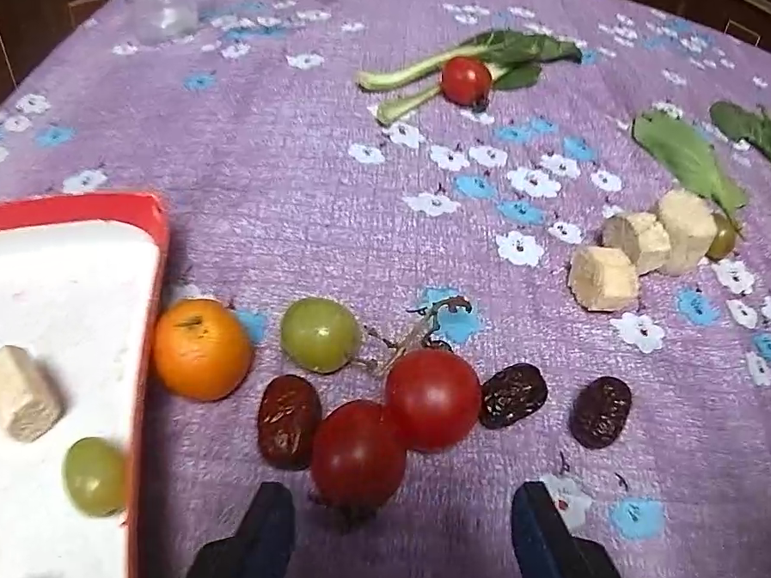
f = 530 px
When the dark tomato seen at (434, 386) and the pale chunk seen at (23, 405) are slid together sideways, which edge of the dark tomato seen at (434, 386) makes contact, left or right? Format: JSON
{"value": "left"}
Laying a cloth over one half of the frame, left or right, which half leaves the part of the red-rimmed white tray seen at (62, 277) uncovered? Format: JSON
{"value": "right"}
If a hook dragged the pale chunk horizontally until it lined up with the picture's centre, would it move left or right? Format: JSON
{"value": "right"}
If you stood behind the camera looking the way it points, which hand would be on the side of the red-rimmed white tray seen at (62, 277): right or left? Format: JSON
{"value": "left"}
